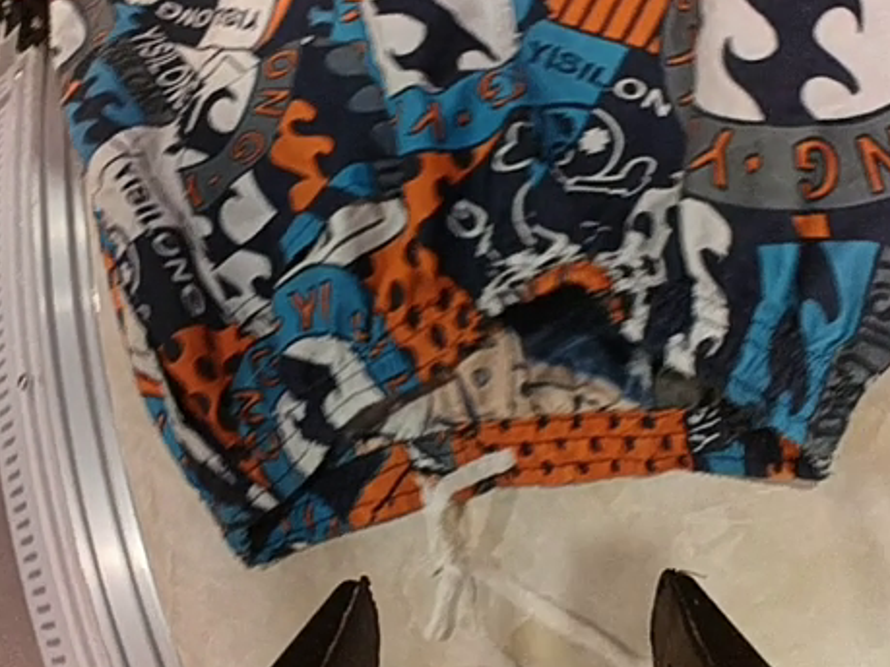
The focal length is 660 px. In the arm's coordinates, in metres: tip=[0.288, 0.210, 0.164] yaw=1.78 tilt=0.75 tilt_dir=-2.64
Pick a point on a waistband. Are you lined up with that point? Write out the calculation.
Waistband: at (621, 437)
Where the gripper would land if lowered vertically: (623, 518)
Gap right in the picture ≈ 0.002 m
Gap up in the picture ≈ 0.031 m
Picture right, in the arm's axes = (cos(yaw), sin(yaw)) = (cos(1.78), sin(1.78)) = (-0.208, 0.978)
Picture up, in the arm's axes = (-sin(yaw), cos(yaw)) = (-0.978, -0.208)
Move = gap right × picture right + gap up × picture up = 0.002 × (-0.208, 0.978) + 0.031 × (-0.978, -0.208) = (-0.031, -0.004) m
New position = tip + move = (0.288, 0.210) + (-0.031, -0.004) = (0.257, 0.206) m
Length of the move = √((-0.031)² + (-0.004)²) = 0.031 m
Lined up (within 0.02 m)? 0.031 ≥ 0.02, so no
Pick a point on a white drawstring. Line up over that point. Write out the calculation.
White drawstring: at (448, 598)
Where the gripper would land if lowered vertically: (623, 518)
Gap right in the picture ≈ -0.071 m
Gap up in the picture ≈ -0.033 m
Picture right, in the arm's axes = (cos(yaw), sin(yaw)) = (cos(1.78), sin(1.78)) = (-0.208, 0.978)
Picture up, in the arm's axes = (-sin(yaw), cos(yaw)) = (-0.978, -0.208)
Move = gap right × picture right + gap up × picture up = -0.071 × (-0.208, 0.978) + (-0.033) × (-0.978, -0.208) = (0.047, -0.063) m
New position = tip + move = (0.288, 0.210) + (0.047, -0.063) = (0.335, 0.147) m
Length of the move = √(0.047² + (-0.063)²) = 0.079 m
Lined up before the move (within 0.02 m)? 0.079 ≥ 0.02, so no
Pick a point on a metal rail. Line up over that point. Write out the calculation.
Metal rail: at (41, 392)
Where the gripper would land if lowered vertically: (623, 518)
Gap right in the picture ≈ -0.347 m
Gap up in the picture ≈ 0.054 m
Picture right, in the arm's axes = (cos(yaw), sin(yaw)) = (cos(1.78), sin(1.78)) = (-0.208, 0.978)
Picture up, in the arm's axes = (-sin(yaw), cos(yaw)) = (-0.978, -0.208)
Move = gap right × picture right + gap up × picture up = -0.347 × (-0.208, 0.978) + 0.054 × (-0.978, -0.208) = (0.019, -0.351) m
New position = tip + move = (0.288, 0.210) + (0.019, -0.351) = (0.307, -0.141) m
Length of the move = √(0.019² + (-0.351)²) = 0.352 m
Lined up before the move (within 0.02 m)? 0.352 ≥ 0.02, so no
